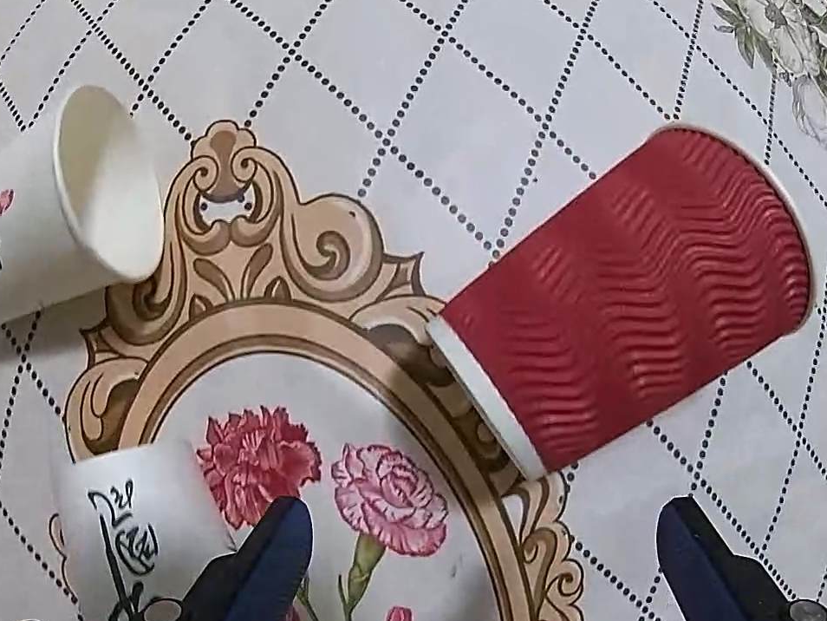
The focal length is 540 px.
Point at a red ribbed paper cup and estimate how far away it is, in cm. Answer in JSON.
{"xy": [667, 271], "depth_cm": 14.0}
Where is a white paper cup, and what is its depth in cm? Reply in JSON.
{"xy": [61, 217], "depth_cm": 11.3}
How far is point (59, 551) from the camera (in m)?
0.160
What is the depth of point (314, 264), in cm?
19.1
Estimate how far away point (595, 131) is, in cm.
21.8
